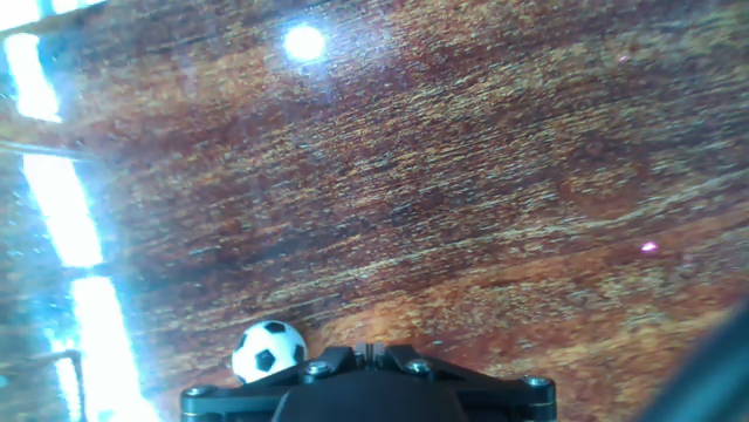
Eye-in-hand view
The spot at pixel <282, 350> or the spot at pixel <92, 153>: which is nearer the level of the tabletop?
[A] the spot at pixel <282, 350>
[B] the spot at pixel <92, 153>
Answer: B
